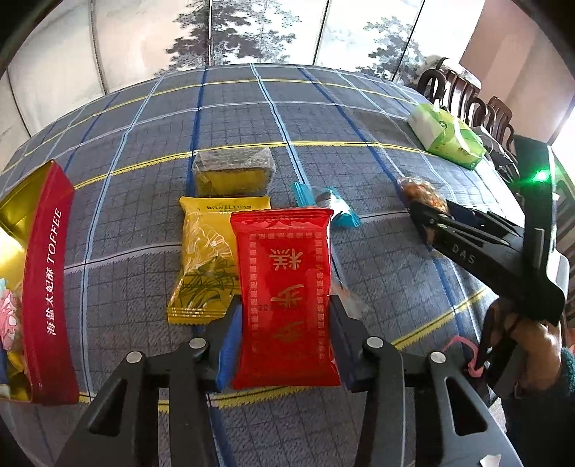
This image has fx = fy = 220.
In camera coordinates, pixel <317, 335> has a depth of 10.2 cm.
Judging by eye, pixel <233, 392> is 10.8 cm from the camera.
Relative to the camera, pixel <239, 158> sits at a depth of 15.4 cm.
Compared with pixel <441, 400>, pixel <125, 327> is farther from the lens by 7.3 cm.
Looking through the camera, pixel <141, 132> is about 21.5 cm away.
